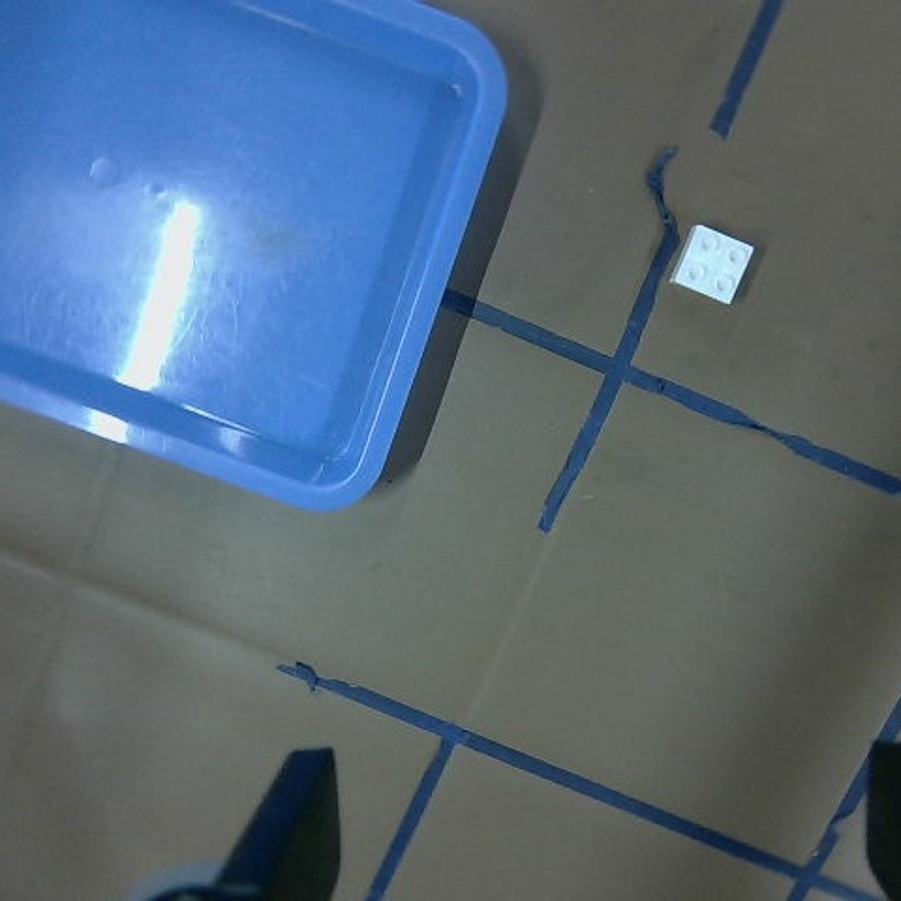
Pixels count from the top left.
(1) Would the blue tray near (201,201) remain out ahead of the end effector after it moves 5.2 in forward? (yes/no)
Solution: Yes.
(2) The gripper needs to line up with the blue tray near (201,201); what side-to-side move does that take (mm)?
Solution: Left: 194 mm.
